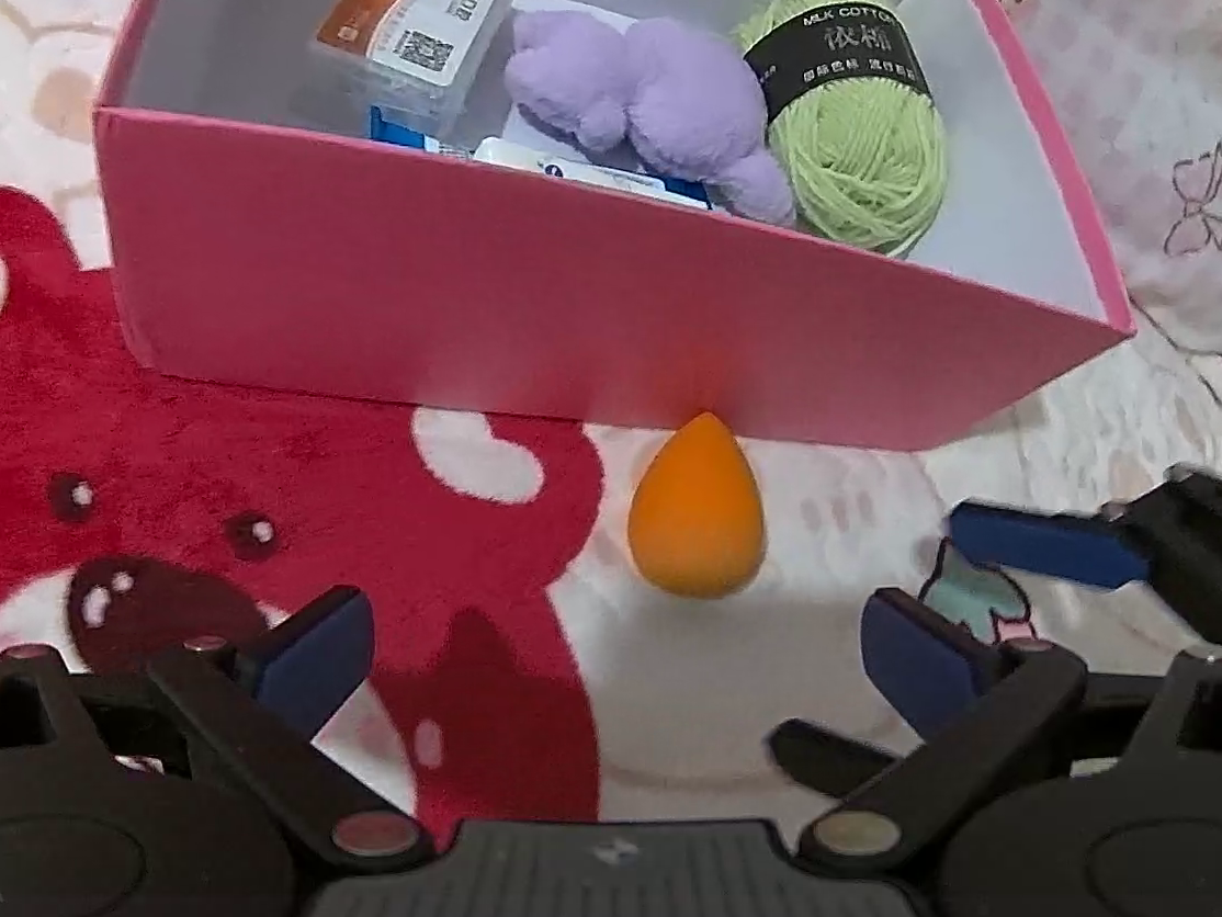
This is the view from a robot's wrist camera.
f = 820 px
From the camera's view, compared with the orange makeup sponge, is the pink box near (493, 321) right or left?
Answer:
Left.
Would you say the orange makeup sponge is narrower than 1.7cm?
Answer:
Nope.
Is the pink box near (493, 321) located up or down from the orange makeup sponge, as seen in the picture?
Answer:
Up.
